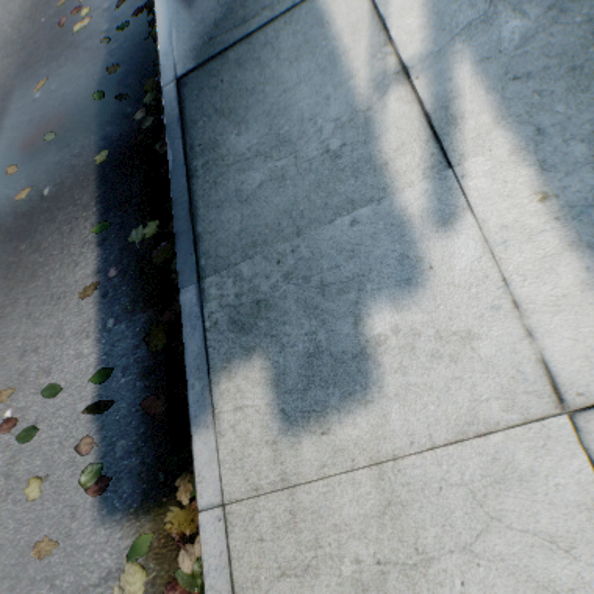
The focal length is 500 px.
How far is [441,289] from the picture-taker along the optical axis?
2092 mm

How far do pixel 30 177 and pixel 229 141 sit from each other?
2281 mm

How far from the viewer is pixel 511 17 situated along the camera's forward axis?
262cm

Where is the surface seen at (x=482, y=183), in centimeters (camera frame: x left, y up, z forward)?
(-78, 47, 225)

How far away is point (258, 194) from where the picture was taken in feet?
9.13

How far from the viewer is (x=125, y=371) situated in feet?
9.37

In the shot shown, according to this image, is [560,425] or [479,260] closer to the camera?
[560,425]

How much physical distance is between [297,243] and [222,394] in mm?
829

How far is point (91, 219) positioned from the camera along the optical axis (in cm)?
368

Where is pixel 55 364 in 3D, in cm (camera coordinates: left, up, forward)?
(158, -45, 313)

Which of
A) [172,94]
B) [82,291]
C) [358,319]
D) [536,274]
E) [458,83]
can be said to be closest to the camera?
[536,274]

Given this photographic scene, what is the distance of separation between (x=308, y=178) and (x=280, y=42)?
3.84 ft

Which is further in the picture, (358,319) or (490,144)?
(490,144)

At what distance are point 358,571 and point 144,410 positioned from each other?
146cm

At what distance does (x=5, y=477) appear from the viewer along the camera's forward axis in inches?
112

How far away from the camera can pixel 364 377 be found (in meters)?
2.04

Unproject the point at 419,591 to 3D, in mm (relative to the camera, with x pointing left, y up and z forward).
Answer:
(-407, -988, 1602)

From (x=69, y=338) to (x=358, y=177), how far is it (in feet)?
6.85

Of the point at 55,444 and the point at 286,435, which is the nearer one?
the point at 286,435

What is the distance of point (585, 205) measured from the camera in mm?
2027

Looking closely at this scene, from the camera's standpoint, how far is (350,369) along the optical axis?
2080 mm

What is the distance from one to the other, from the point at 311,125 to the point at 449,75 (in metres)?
0.71

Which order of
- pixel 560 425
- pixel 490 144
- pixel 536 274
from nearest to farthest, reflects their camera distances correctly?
pixel 560 425
pixel 536 274
pixel 490 144
